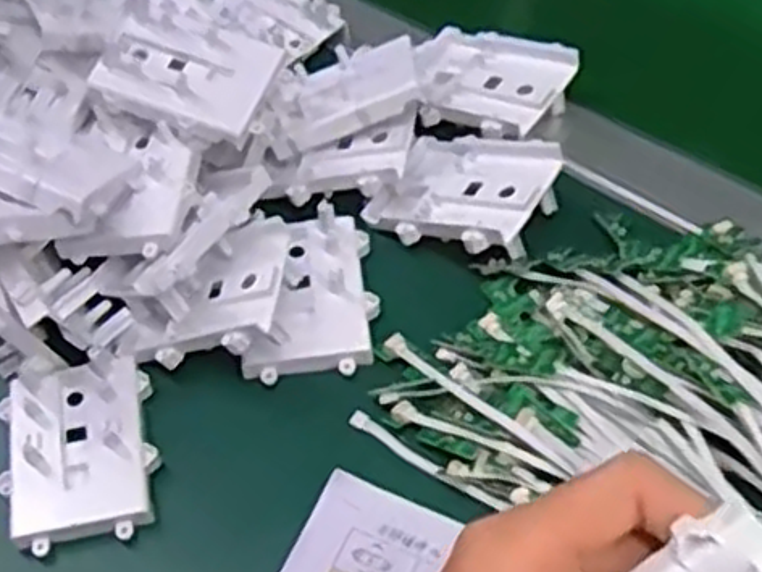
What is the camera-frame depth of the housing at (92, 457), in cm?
46.0
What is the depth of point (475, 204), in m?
0.49
